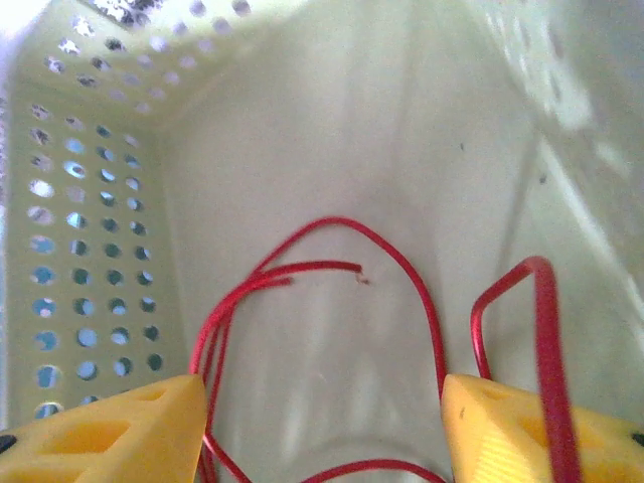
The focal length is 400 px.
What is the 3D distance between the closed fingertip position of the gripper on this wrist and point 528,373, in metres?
0.083

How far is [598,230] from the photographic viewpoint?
135 mm

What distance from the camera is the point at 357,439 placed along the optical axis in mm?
166

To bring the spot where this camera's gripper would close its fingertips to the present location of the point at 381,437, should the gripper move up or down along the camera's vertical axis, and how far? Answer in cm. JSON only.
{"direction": "down", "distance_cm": 4.2}

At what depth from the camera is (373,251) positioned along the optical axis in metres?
0.188

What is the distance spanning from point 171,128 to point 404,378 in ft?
0.810

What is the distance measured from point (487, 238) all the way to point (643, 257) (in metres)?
0.049

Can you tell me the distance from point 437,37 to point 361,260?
0.121 m

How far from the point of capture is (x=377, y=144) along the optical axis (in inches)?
8.14

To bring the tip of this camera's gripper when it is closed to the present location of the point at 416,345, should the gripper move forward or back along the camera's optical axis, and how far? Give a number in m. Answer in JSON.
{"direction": "forward", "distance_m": 0.069}

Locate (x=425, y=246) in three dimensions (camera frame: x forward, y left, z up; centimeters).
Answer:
(17.3, -4.5, 0.0)

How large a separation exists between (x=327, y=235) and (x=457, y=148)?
0.076m

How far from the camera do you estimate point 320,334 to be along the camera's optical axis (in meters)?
0.193

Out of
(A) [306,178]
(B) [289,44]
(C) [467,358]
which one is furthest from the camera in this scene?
(B) [289,44]

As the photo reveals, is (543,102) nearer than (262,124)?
Yes

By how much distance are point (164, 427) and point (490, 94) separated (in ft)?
0.583

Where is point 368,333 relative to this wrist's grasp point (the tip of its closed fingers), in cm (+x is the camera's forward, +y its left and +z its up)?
(8.4, -2.0, -0.4)

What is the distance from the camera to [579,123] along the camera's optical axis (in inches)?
5.85

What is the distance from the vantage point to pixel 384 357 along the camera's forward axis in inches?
6.66

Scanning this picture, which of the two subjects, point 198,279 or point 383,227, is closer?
point 383,227

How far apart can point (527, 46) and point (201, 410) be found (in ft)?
0.614

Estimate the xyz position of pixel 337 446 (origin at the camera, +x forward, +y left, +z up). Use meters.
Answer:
(0.170, -0.007, -0.087)

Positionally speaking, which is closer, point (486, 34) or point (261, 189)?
point (486, 34)

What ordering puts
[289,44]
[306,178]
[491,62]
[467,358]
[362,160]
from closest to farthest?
[467,358] < [491,62] < [362,160] < [306,178] < [289,44]

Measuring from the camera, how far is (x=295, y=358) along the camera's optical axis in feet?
0.648

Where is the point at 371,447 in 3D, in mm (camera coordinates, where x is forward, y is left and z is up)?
(161, -20, -83)

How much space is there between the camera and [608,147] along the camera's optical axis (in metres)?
0.140
